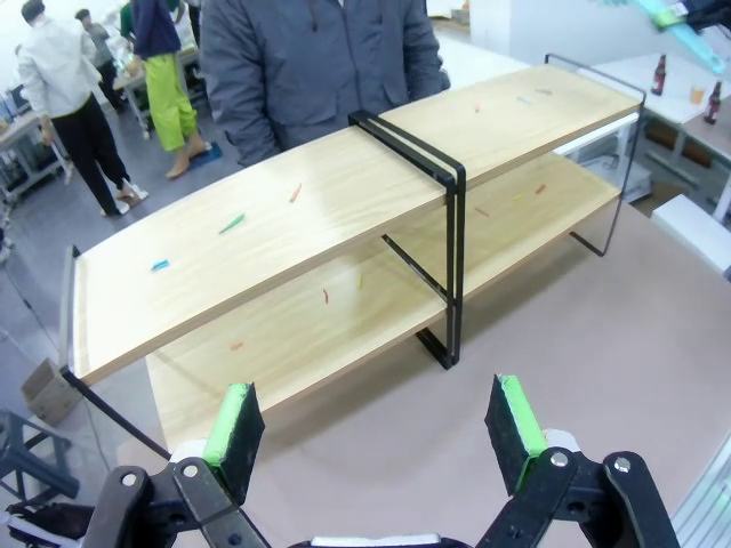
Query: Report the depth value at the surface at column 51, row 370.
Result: 139.5 cm
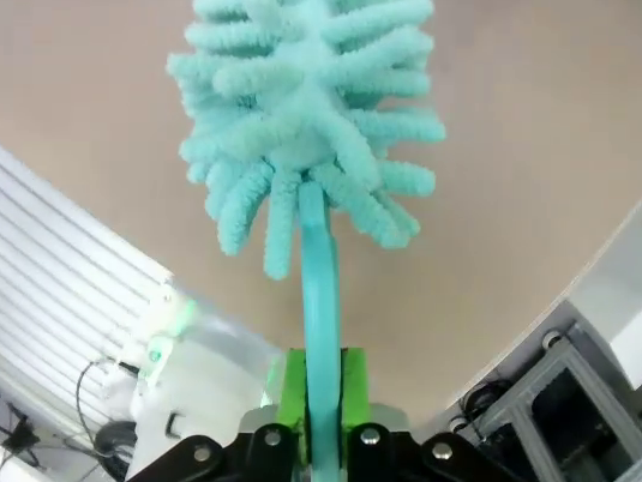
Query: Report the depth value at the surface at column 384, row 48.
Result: 10.1 cm
